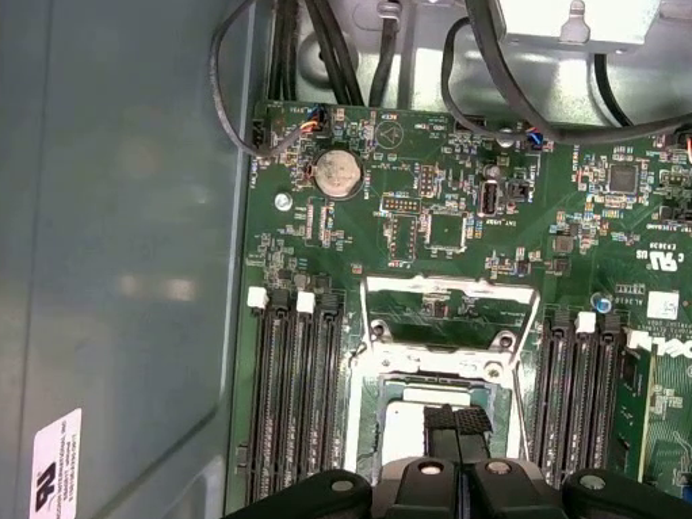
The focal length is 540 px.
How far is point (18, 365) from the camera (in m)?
0.115
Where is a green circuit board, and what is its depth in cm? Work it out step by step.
Position in the image: (620, 224)
Opposite edges: (541, 140), (541, 465)
Apparent size = 465 − 140 = 325 px
Real size ≈ 14.0 cm
Distance = focal length × real size / apparent size = 540 × 14.0 / 325 = 23.3 cm
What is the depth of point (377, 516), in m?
0.098
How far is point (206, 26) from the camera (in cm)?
18.9
